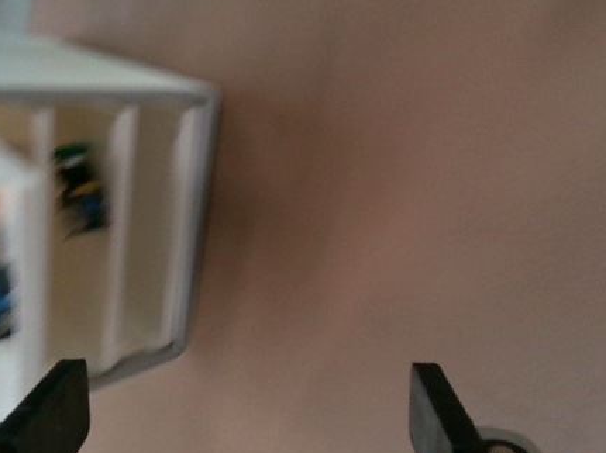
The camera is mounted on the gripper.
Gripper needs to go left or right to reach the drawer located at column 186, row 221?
left
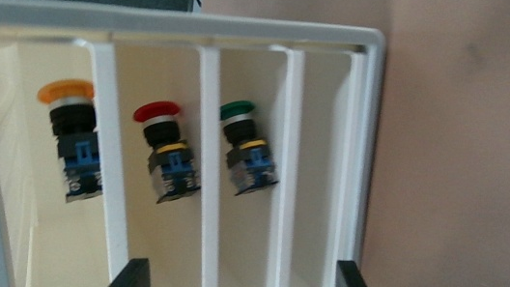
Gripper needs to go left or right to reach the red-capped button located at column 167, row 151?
left
